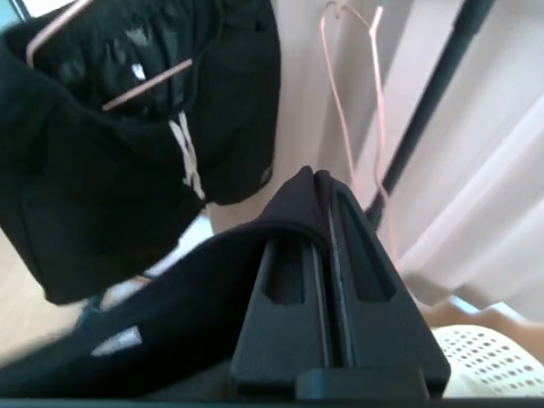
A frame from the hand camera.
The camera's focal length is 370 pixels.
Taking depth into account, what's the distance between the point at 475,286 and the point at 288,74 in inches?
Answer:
37.9 inches
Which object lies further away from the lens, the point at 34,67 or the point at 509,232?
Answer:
the point at 509,232
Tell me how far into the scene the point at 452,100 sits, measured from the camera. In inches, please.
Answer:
27.0 inches
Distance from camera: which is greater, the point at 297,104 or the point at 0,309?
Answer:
the point at 0,309
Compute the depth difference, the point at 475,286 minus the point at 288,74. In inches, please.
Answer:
19.1 inches
